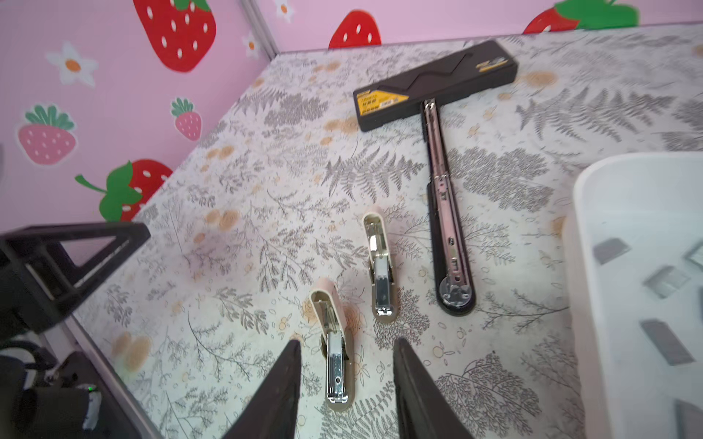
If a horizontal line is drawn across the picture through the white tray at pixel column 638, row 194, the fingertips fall below it.
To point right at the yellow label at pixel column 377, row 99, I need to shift 2.2 in right and 2.4 in up.
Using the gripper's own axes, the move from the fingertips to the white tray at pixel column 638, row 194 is 10.4 in right, 0.1 in up and 5.5 in forward.
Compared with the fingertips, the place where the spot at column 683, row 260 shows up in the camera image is higher.
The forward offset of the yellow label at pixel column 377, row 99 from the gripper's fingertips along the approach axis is 15.4 in.
